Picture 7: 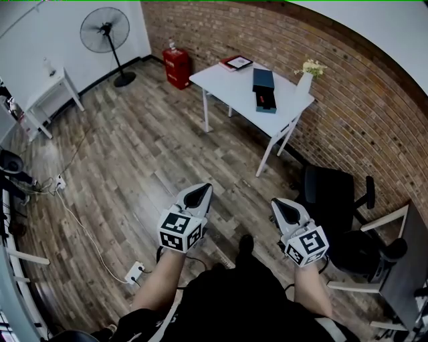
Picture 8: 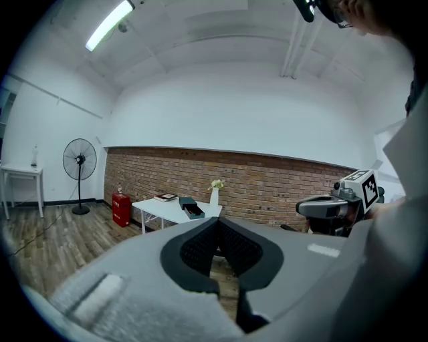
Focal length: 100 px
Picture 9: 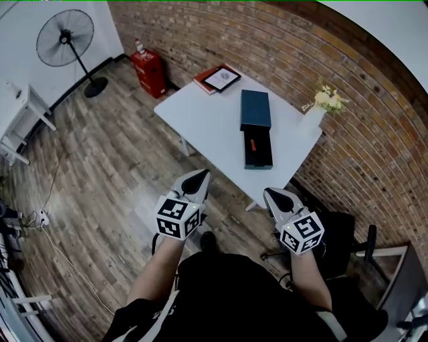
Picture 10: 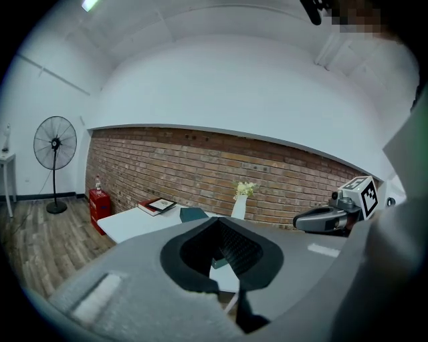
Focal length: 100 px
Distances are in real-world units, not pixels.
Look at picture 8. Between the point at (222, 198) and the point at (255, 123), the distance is 3.3 ft.
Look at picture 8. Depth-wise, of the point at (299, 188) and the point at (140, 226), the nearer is the point at (299, 188).
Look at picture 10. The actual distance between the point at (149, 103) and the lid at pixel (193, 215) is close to 3.7 ft.
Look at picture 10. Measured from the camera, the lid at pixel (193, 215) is 1.9 ft away.
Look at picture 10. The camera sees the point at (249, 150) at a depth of 2.7 ft.
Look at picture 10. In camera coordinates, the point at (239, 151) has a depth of 2.7 ft.
